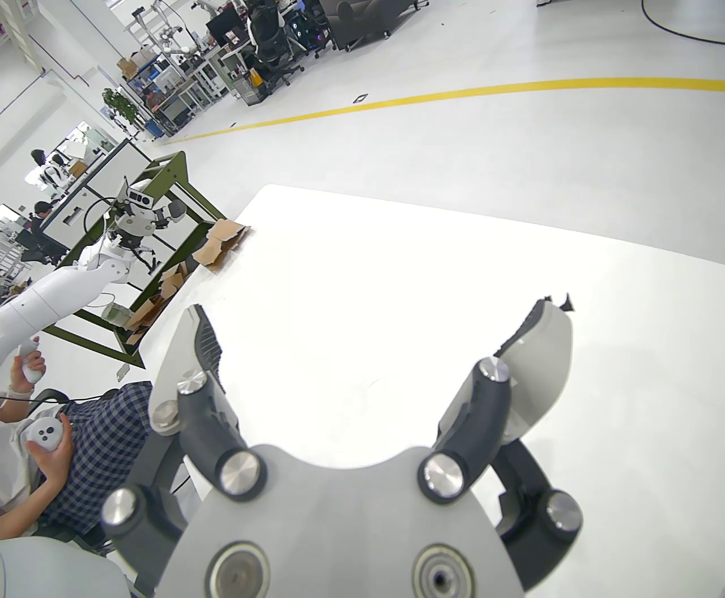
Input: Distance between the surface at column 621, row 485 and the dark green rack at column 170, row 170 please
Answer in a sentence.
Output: Measured in 3D, the distance from the surface at column 621, row 485 to the dark green rack at column 170, row 170 is 118.3 cm.
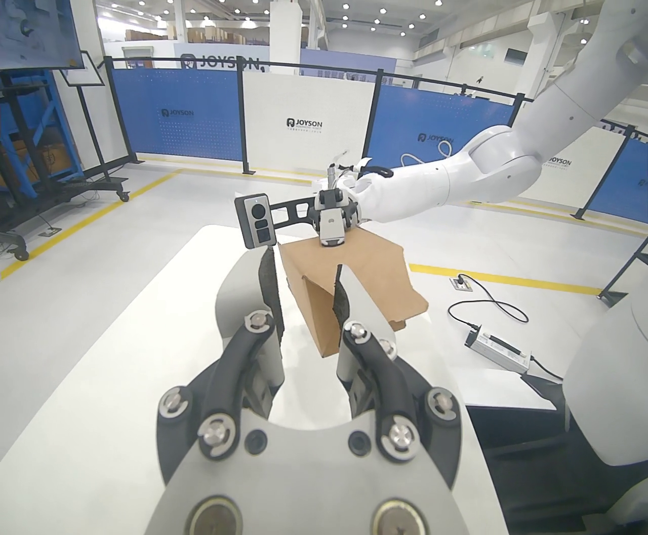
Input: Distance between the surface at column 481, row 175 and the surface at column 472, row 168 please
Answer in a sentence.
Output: Measured in 3D, the distance from the surface at column 481, row 175 to the surface at column 472, row 168 is 1.9 cm.
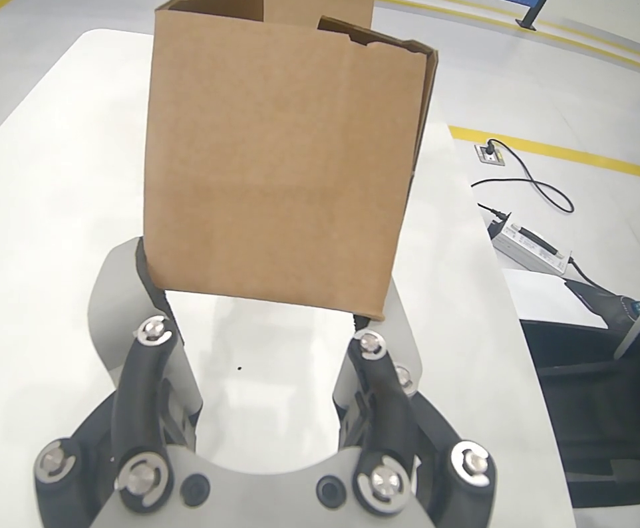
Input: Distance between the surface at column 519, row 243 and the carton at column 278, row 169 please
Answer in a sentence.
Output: Measured in 3D, the distance from the surface at column 519, row 243 to the carton at column 278, row 169 is 131.3 cm.
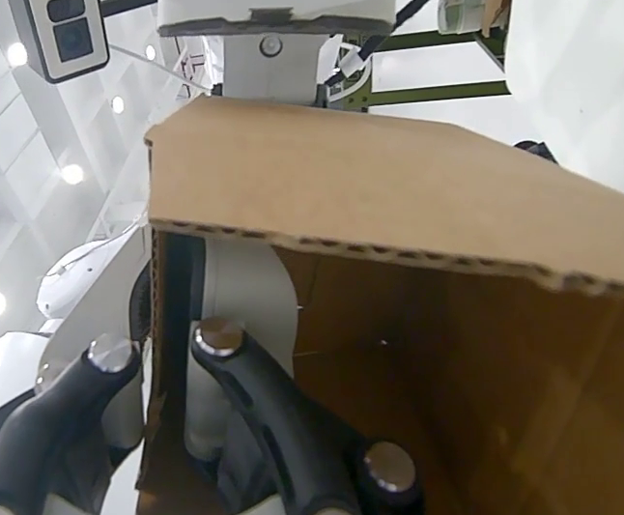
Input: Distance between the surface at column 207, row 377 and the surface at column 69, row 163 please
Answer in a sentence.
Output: Measured in 3D, the distance from the surface at column 207, row 377 to the surface at column 69, row 163 is 503.1 cm.
